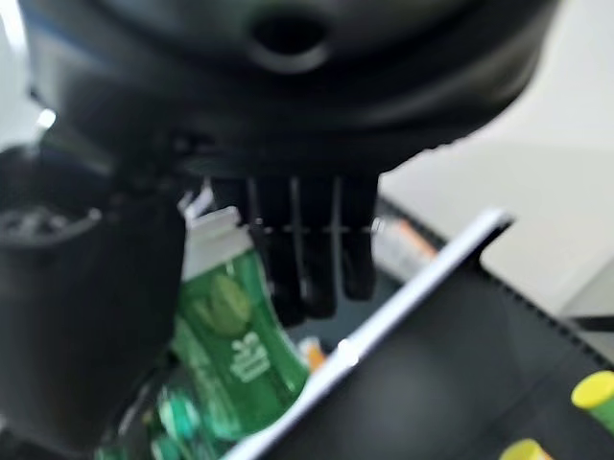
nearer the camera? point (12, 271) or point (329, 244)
point (12, 271)
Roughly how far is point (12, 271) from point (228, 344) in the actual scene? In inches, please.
~2.2in
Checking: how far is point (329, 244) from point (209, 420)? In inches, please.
~2.8in
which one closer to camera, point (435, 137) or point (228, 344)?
point (435, 137)
